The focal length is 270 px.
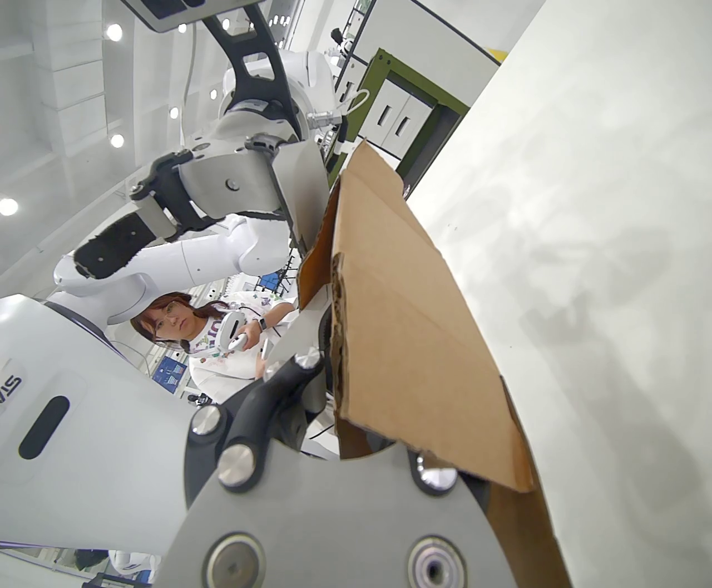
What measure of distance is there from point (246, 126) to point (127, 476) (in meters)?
0.437

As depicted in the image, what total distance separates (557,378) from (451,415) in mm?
174

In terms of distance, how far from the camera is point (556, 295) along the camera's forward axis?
212mm

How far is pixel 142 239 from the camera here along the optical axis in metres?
0.148

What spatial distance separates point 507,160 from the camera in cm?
31.9

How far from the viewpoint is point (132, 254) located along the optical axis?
0.144 metres

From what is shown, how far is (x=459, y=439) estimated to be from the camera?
6.9 cm

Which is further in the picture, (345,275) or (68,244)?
(68,244)

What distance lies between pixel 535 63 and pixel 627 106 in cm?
18.1

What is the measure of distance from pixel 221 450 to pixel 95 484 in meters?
0.400

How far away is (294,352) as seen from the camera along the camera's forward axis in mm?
88

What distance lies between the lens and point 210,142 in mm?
165

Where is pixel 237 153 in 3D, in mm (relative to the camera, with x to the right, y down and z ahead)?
(-67, -69, 148)

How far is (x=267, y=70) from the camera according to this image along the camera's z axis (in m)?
0.187

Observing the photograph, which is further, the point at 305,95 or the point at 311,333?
the point at 305,95

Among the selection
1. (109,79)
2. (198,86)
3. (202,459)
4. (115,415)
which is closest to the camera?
(202,459)

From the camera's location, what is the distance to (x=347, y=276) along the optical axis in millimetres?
79

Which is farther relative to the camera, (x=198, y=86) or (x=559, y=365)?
(x=198, y=86)

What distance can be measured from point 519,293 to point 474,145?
0.871 feet

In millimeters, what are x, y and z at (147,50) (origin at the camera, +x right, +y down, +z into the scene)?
(-3058, -3296, 3547)

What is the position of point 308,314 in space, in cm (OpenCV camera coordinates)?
(-1.8, 1.5, 10.6)

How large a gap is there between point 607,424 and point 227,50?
1.117 feet

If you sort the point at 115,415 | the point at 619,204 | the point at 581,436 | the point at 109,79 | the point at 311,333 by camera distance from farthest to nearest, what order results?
1. the point at 109,79
2. the point at 115,415
3. the point at 619,204
4. the point at 581,436
5. the point at 311,333
